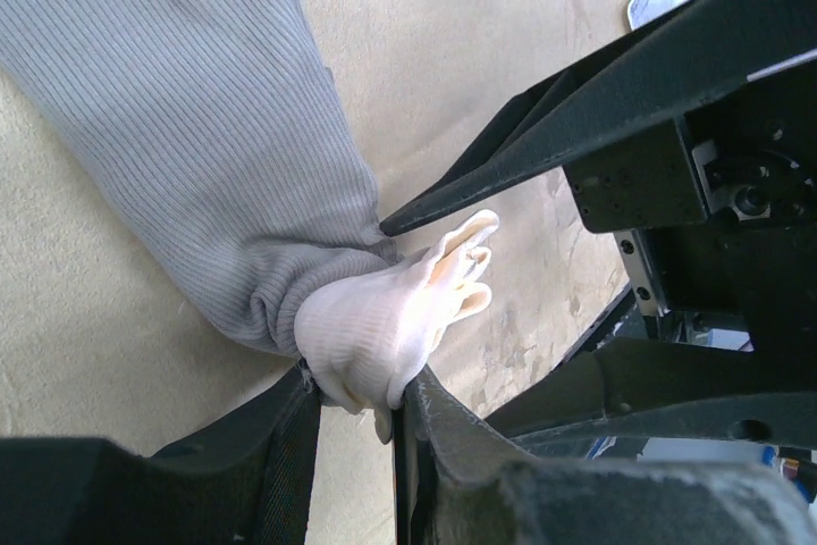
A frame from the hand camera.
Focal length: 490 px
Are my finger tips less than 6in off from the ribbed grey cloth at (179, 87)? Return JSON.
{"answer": true}
